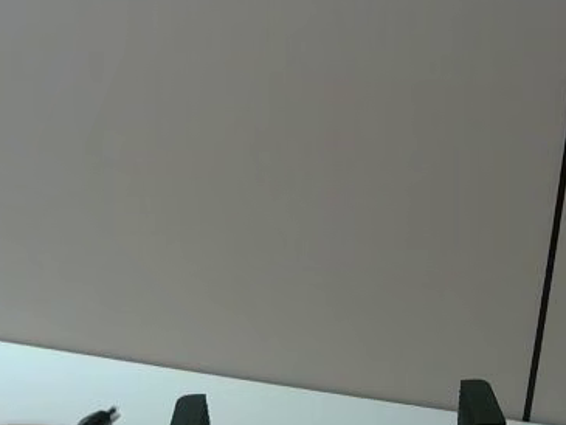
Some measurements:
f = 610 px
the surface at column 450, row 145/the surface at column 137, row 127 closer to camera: surface at column 450, row 145
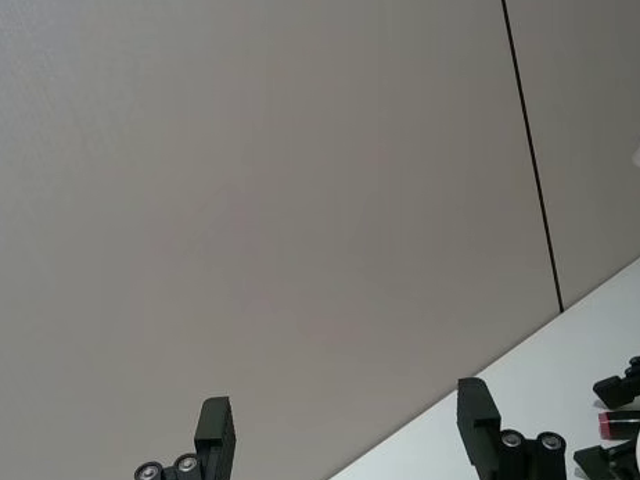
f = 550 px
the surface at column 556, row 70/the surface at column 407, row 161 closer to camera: surface at column 407, row 161
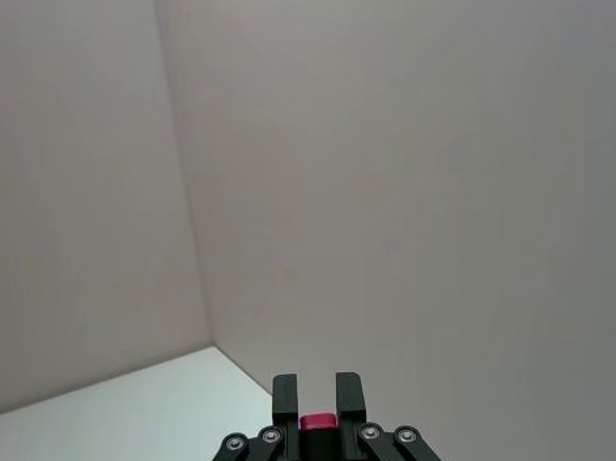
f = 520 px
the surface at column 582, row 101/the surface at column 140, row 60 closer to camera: surface at column 582, row 101
